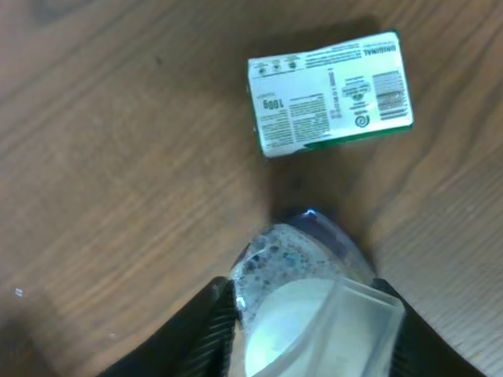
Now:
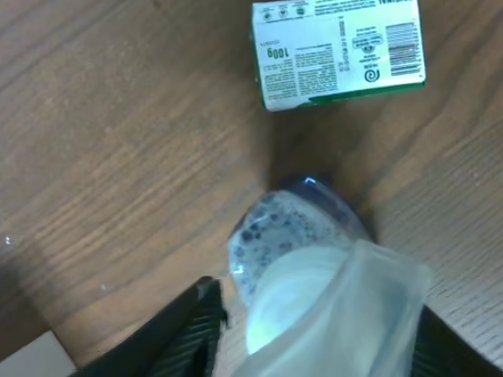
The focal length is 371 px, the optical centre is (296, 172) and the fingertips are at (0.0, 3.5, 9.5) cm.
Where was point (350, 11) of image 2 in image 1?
[338, 63]
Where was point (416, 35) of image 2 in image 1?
[401, 82]
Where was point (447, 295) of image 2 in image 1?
[451, 328]
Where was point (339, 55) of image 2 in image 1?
[330, 103]
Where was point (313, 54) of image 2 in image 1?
[306, 103]
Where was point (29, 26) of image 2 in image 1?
[41, 87]
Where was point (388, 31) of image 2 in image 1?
[375, 79]
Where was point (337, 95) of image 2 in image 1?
[330, 140]
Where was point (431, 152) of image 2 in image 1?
[425, 188]
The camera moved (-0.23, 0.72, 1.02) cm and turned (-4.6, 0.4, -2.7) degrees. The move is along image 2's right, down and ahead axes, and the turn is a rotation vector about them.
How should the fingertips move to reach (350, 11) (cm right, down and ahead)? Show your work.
In image 1: (338, 63)
Lens distortion: small
With the camera's turn undone = (338, 63) rotated by (4.6, -0.4, 2.7) degrees = (342, 32)
Parallax in y = 32 - 11 = 21 px
Pixels from centre = 32 - 172 = -140 px
Depth = (focal length * move down - pixels from centre * move ahead) / parallax = (371 * 0.72 - (-140) * 1.02) / 21 = (267.12 - (-142.8)) / 21 = 409.92 / 21 = 19.5 cm
Right of the camera = (x - centre x) * depth / focal length = (350 - 296) * 19.5 / 371 = 2.8 cm
Down from the camera = (y - centre y) * depth / focal length = (11 - 172) * 19.5 / 371 = -8.5 cm
Offset = (right, down, depth) - fingertips = (2.8, -8.5, 19.5) - (0.0, 3.5, 9.5) = (2.8, -12.0, 10.0) cm
Would the fingertips close on that exact spot? no
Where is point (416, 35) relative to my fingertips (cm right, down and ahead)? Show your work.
In image 1: (401, 82)
Lens distortion: small
With the camera's turn undone = (401, 82) rotated by (4.6, -0.4, 2.7) degrees = (405, 55)
Parallax in y = 55 - 35 = 20 px
Pixels from centre = 55 - 172 = -117 px
Depth = (focal length * move down - pixels from centre * move ahead) / parallax = (371 * 0.72 - (-117) * 1.02) / 20 = (267.12 - (-119.34)) / 20 = 386.46 / 20 = 19.3 cm
Right of the camera = (x - centre x) * depth / focal length = (416 - 296) * 19.3 / 371 = 6.2 cm
Down from the camera = (y - centre y) * depth / focal length = (35 - 172) * 19.3 / 371 = -7.1 cm
Offset = (right, down, depth) - fingertips = (6.2, -7.1, 19.3) - (0.0, 3.5, 9.5) = (6.2, -10.6, 9.8) cm
Would the fingertips close on that exact spot? no
